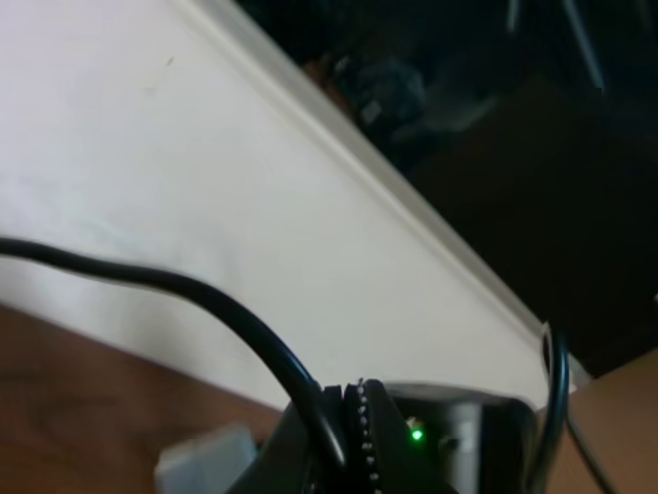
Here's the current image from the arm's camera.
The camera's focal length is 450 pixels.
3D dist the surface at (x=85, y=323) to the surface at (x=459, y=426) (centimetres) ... 48.0
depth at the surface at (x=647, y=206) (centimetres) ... 74.5
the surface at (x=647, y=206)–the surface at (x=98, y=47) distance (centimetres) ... 83.4
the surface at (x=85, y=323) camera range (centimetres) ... 51.4
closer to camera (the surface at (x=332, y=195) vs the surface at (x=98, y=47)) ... surface at (x=98, y=47)
